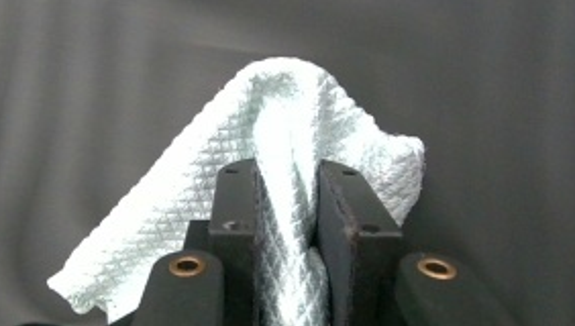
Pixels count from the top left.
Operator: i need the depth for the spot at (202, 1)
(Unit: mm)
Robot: Approximately 181 millimeters
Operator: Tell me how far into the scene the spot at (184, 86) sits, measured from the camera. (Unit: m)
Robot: Approximately 0.182 meters
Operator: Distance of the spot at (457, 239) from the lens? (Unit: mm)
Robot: Approximately 182 millimeters
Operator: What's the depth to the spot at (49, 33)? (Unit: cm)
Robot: Approximately 17.5 centimeters
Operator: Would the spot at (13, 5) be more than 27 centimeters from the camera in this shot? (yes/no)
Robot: No
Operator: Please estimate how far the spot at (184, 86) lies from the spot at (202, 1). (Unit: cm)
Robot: Approximately 3.6 centimeters
